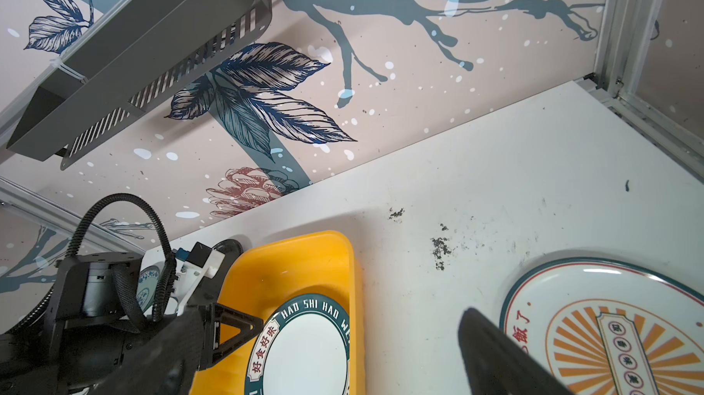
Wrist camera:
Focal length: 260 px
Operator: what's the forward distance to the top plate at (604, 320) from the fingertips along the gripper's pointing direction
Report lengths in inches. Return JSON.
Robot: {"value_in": 4.4}
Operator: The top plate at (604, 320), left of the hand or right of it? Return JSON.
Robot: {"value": "right"}
